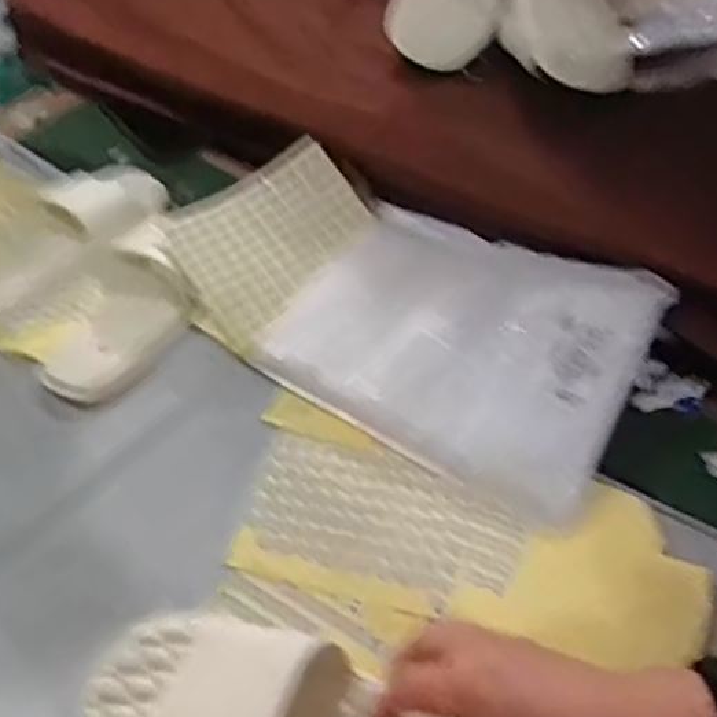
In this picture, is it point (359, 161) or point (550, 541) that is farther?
point (359, 161)

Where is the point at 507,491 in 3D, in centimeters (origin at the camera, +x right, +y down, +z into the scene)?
(10.2, 9.0, 62.0)

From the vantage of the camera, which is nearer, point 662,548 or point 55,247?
point 662,548

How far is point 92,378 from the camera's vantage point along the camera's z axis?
71.0cm

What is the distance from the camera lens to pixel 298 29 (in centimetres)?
88.8

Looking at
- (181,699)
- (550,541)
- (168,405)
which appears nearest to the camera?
(181,699)

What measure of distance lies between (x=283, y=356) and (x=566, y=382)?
0.721 ft

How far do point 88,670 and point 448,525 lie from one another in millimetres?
252

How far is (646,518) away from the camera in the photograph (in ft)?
1.942

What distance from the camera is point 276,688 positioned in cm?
52.6

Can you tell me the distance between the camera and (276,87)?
2.740 feet

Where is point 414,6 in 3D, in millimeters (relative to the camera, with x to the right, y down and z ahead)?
(52, -333, 804)

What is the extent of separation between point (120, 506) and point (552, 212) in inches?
15.65

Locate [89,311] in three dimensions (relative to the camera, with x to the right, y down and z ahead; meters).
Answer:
(-0.237, -0.043, 0.769)

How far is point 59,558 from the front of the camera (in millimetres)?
627

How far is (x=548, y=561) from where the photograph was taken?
589mm

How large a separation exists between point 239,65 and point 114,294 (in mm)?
271

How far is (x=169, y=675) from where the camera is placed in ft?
1.801

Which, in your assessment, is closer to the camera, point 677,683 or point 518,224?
point 677,683

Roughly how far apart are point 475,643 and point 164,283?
1.409 feet

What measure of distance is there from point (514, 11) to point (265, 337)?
36.5cm

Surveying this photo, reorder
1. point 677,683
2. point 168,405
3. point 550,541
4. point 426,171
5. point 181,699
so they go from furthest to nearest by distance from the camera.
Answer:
point 426,171 > point 168,405 > point 550,541 > point 181,699 > point 677,683

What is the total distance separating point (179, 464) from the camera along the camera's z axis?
26.17 inches
